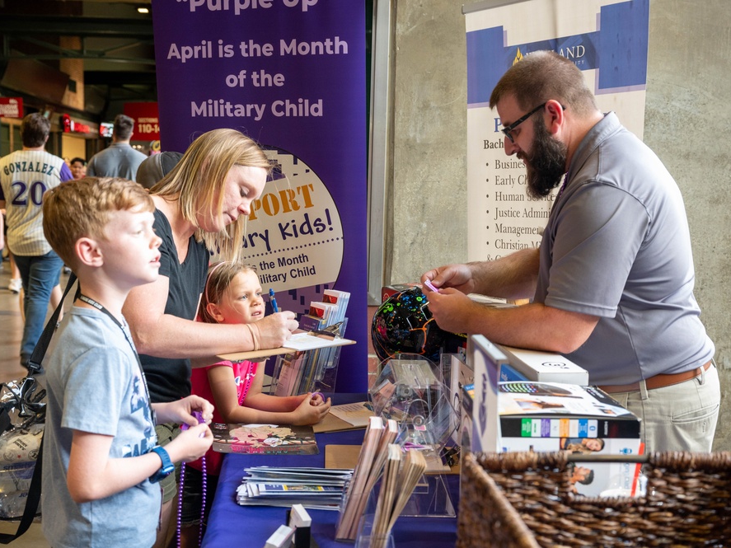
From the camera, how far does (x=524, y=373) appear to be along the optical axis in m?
1.23

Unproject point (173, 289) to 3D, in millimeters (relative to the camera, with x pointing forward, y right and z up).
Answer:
(1821, -476, -39)

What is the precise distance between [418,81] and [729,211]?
71.1 inches

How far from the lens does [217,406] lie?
83.5 inches

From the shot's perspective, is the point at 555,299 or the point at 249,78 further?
the point at 249,78

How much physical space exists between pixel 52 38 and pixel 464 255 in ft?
55.0

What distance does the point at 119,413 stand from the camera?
124cm

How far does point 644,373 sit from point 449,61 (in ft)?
9.49

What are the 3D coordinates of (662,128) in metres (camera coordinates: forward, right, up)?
(3.40, 1.37, 0.67)

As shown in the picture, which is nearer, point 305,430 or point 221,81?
point 305,430

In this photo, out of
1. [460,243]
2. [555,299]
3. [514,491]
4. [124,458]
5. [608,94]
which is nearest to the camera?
[514,491]

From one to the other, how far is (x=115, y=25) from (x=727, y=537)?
14458 mm

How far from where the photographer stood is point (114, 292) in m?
1.32

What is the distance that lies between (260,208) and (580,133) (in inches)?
66.9

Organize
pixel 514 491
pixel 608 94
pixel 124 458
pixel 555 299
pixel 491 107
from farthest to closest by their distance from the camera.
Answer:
1. pixel 608 94
2. pixel 491 107
3. pixel 555 299
4. pixel 124 458
5. pixel 514 491

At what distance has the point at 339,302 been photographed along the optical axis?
93.6 inches

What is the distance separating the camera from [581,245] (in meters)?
1.52

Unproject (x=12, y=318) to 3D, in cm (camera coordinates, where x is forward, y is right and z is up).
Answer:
(766, -368, -46)

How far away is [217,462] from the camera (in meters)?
1.99

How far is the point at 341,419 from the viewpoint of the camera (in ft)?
6.86

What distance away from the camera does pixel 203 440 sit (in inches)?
54.4

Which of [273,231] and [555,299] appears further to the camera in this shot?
[273,231]

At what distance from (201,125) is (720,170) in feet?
7.56
